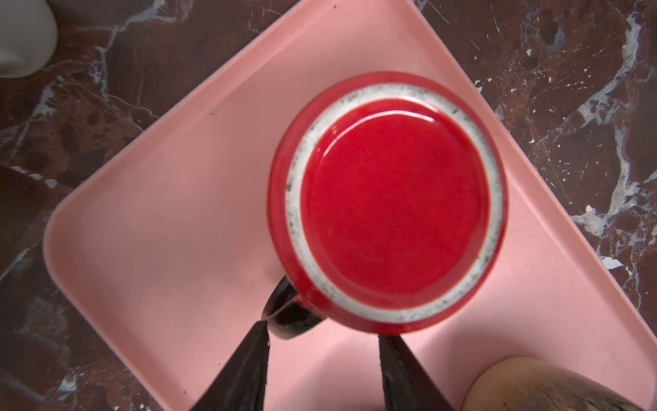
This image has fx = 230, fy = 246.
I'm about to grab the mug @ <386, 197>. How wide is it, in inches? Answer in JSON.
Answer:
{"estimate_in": 3.0}
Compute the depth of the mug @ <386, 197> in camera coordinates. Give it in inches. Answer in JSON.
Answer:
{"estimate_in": 3.0}
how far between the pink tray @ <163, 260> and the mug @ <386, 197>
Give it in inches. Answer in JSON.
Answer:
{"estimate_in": 5.9}
